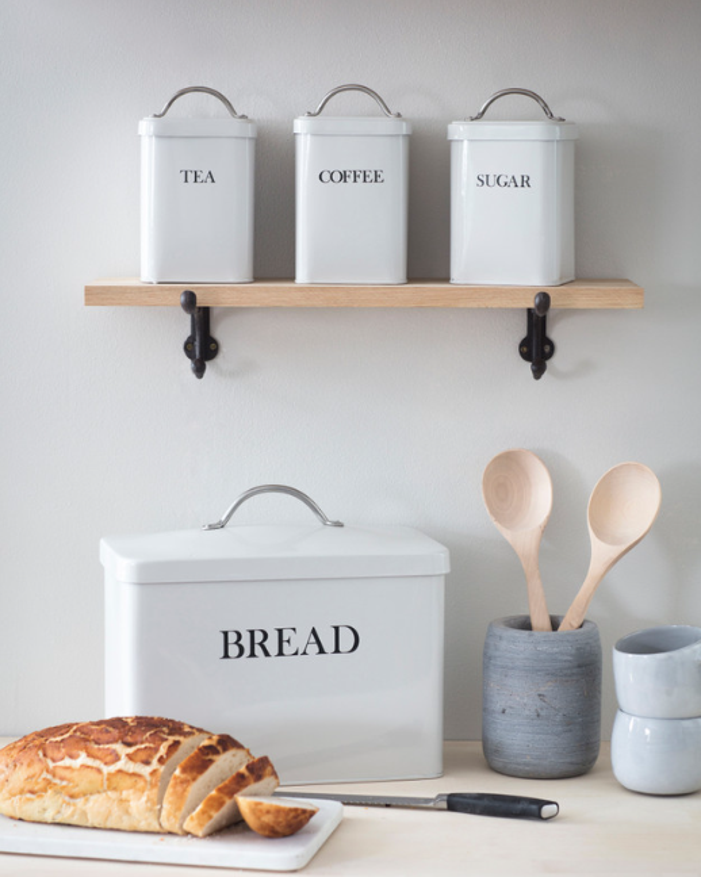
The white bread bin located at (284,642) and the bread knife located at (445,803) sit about 0.7ft from each other.
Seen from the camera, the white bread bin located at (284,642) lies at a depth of 5.4ft.
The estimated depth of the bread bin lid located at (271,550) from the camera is 5.5ft.
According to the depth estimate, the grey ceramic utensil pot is 5.5ft from the camera.
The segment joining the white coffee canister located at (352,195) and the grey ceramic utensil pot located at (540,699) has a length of 1.7ft.
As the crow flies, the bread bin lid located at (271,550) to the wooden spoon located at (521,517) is 0.9ft.
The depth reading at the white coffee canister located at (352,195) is 5.5ft.
